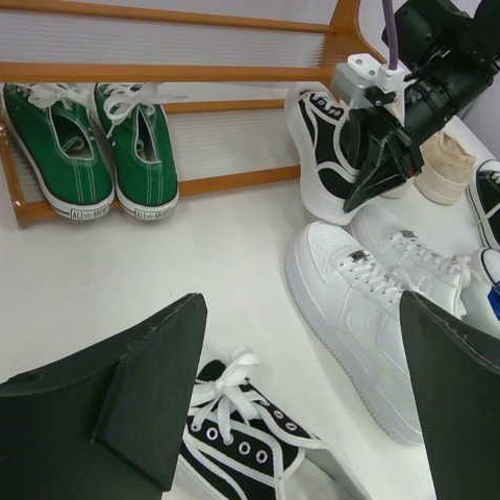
To tow the green shoe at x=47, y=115 closer to the centre of the photo, which side of it should the rope be tied to, left or right? Answer: Right
Sweeping a sheet leftward across the whole view, which ends up covered last: the black-and-white sneaker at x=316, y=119 or the green shoe? Answer: The green shoe
